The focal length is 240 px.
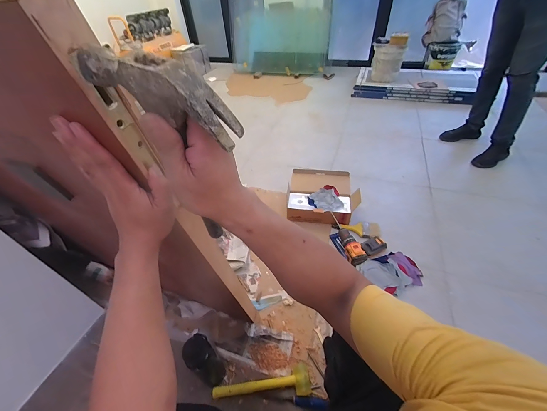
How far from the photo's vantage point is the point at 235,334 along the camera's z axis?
918 mm

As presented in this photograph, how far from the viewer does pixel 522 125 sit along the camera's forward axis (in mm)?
1300

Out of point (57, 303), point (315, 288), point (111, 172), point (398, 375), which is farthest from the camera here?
point (57, 303)

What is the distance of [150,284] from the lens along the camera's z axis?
307 millimetres

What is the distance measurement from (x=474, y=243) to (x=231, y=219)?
144.5 centimetres

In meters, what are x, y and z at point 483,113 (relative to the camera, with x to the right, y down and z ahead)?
(1.404, -0.616, 1.620)

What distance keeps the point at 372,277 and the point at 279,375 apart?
535mm

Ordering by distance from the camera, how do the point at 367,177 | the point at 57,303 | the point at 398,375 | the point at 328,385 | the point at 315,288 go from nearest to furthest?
1. the point at 398,375
2. the point at 315,288
3. the point at 328,385
4. the point at 57,303
5. the point at 367,177

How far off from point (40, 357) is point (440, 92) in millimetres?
2981

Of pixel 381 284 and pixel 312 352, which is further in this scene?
pixel 381 284

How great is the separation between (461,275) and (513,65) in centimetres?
115.9

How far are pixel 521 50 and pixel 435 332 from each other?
1.728m

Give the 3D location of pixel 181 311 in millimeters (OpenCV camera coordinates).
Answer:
(-370, 427, 973)

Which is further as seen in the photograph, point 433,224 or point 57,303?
point 433,224

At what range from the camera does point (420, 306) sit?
984 mm

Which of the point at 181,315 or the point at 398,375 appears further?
the point at 181,315

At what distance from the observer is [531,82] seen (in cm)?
122.6

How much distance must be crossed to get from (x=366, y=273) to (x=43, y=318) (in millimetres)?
1204

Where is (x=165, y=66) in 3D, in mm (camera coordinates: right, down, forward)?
(-75, -96, 167)

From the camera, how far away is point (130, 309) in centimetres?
28.5

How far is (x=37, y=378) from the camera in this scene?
808mm

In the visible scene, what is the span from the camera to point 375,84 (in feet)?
7.727

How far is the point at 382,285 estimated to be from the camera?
1009 millimetres
